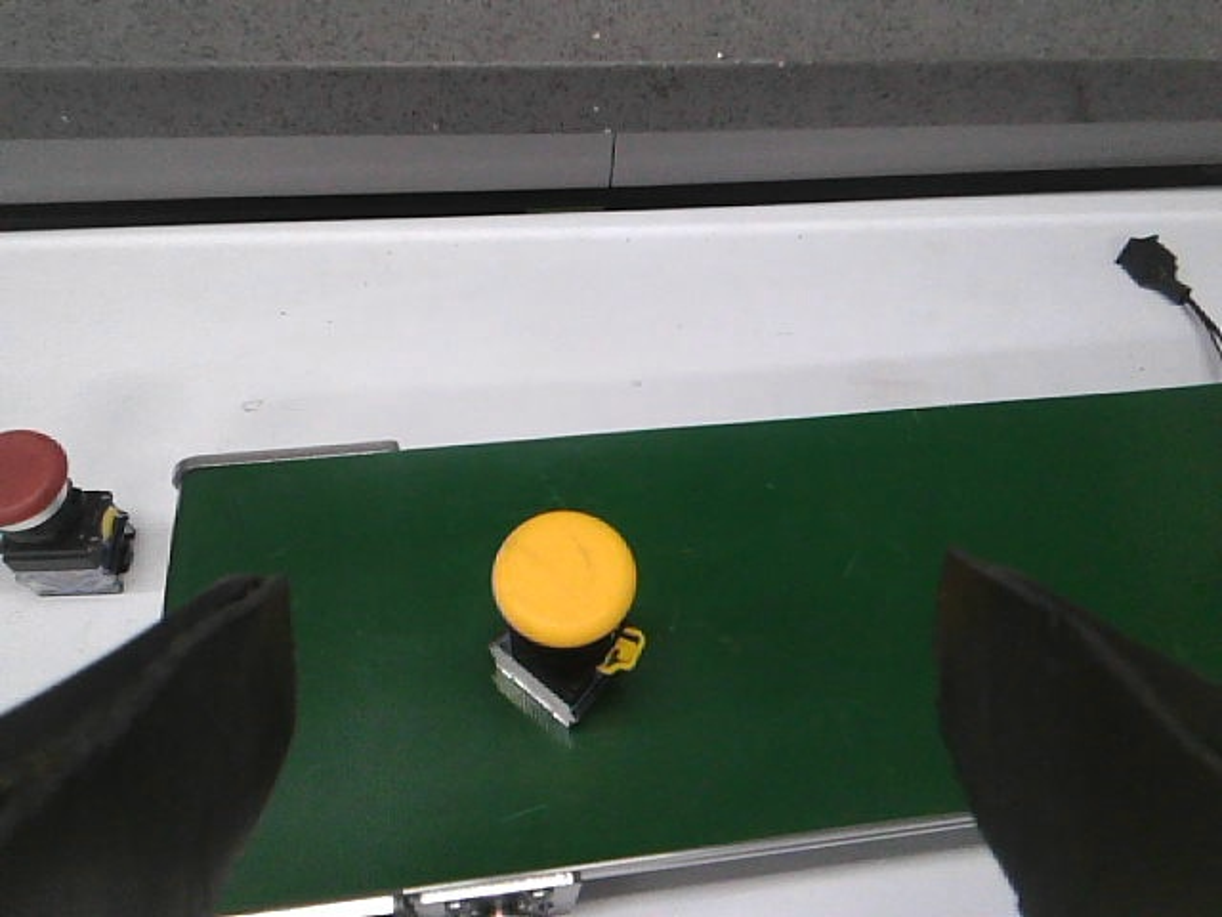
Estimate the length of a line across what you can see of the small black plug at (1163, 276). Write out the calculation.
Physical size ≈ 4.2 cm
Edges: (1129, 242), (1187, 300)
Apparent size = √((1187 - 1129)² + (300 - 242)²) = 82 px
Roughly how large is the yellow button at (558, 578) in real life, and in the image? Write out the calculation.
Physical size ≈ 4.0 cm
Edges: (493, 578), (634, 578)
Apparent size = 634 - 493 = 141 px
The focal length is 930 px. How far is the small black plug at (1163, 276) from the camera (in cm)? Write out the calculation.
Depth = focal length · physical size / apparent size = 930 · 4.2 / 82 = 47.6 cm
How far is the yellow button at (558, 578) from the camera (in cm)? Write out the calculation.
Depth = focal length · physical size / apparent size = 930 · 4.0 / 141 = 26.4 cm
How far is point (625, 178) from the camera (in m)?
0.508
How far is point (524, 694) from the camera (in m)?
0.298
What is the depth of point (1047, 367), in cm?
47.3
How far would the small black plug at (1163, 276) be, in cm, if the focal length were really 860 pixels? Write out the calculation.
Depth = focal length · physical size / apparent size = 860 · 4.2 / 82 = 44.0 cm
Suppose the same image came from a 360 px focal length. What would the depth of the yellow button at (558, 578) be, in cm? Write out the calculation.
Depth = focal length · physical size / apparent size = 360 · 4.0 / 141 = 10.2 cm
